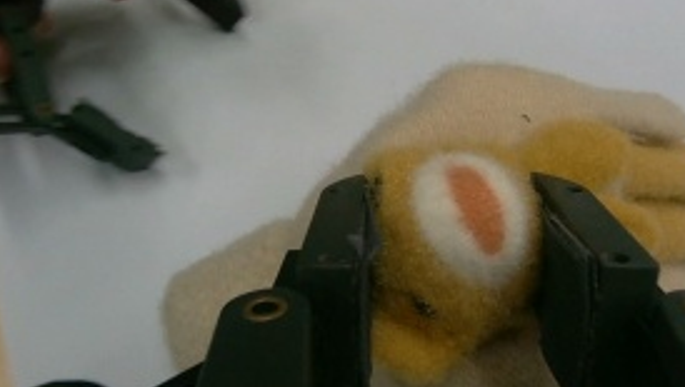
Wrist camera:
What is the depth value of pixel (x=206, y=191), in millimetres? Around 255 millimetres
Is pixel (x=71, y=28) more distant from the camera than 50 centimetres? No
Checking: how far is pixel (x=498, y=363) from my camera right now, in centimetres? Around 9.6 centimetres
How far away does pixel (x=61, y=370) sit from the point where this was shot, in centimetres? Around 22.1 centimetres
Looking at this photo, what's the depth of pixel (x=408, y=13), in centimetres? Around 29.9 centimetres
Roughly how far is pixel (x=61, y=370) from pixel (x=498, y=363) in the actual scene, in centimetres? Around 18.8 centimetres
